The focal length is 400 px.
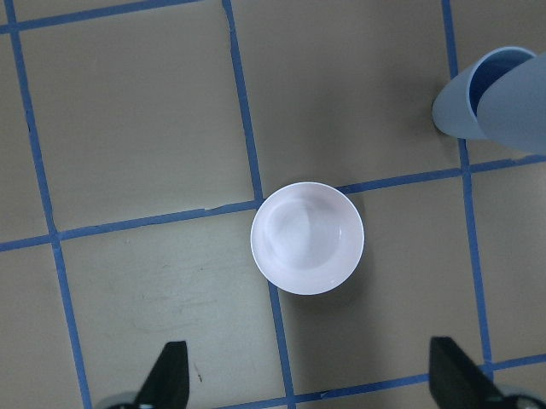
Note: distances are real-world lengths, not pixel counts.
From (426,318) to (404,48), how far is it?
316 millimetres

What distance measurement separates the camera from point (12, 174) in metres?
0.46

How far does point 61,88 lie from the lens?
453 millimetres

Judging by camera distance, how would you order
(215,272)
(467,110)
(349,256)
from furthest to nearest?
(215,272) → (349,256) → (467,110)

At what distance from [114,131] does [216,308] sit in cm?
23.9

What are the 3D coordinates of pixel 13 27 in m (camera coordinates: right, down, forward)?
(-0.298, -0.204, 0.447)

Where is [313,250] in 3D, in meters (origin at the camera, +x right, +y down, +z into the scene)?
(0.045, 0.053, 0.464)

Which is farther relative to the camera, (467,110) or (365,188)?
(365,188)

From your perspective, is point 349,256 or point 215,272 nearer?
point 349,256

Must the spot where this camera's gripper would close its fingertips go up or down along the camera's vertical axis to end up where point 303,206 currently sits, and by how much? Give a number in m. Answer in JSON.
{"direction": "up", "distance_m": 0.057}

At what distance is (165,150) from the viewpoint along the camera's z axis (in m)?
0.46

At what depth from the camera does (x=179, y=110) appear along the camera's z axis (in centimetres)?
45.5

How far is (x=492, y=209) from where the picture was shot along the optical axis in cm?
46.4

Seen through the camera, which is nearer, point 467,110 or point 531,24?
point 467,110

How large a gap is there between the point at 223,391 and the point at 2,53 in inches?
18.58

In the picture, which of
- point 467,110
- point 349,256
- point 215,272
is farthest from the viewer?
point 215,272

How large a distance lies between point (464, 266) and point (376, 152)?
0.17 metres

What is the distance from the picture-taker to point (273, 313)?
0.47m

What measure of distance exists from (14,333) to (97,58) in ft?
1.12

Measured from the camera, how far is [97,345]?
0.47 metres

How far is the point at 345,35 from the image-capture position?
1.475 ft

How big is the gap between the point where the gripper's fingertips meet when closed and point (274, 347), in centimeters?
33.4

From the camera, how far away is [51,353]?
1.555ft

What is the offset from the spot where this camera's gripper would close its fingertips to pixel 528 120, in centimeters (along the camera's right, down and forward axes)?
(17.5, -12.1, 13.2)

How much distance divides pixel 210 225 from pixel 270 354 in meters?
0.17

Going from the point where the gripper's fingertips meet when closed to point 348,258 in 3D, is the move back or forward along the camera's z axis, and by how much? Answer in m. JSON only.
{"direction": "forward", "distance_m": 0.278}

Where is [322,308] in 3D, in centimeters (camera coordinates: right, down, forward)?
(5.6, 12.3, 47.2)
